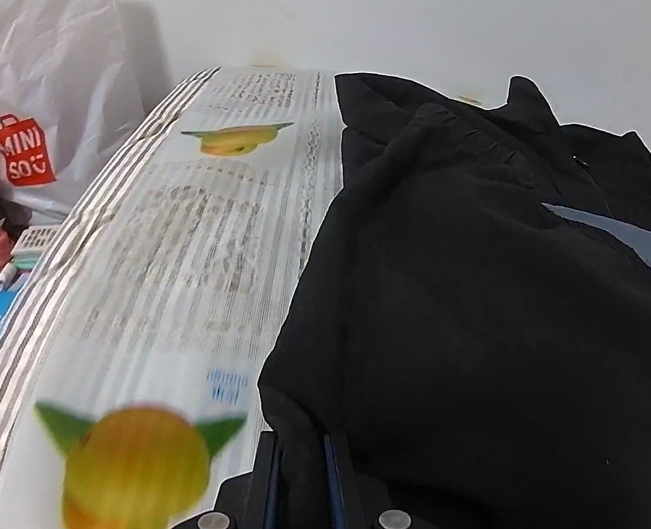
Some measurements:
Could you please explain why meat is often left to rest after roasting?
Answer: Resting lets the juices settle back into the meat, so less is lost when it is sliced.
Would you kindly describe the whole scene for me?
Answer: A black piece of clothing lies on a surface with a striped cover and a printed sheet showing yellow fruit with green leaves. A white bag with a red logo stands at the left, and there is a pale wall behind. The dark jaws of a gripper reach in from the bottom edge, at the clothing.
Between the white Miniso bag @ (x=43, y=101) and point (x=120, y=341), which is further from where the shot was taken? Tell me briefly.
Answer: The white Miniso bag @ (x=43, y=101) is further.
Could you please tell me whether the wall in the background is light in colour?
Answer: Yes, the wall in the background is light in colour.
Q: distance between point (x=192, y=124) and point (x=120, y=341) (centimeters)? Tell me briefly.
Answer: It comes to 21.3cm.
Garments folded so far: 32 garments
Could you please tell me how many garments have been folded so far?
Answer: So far, 32 garments have been folded.
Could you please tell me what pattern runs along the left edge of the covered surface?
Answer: The left edge has a pattern of light and dark stripes.
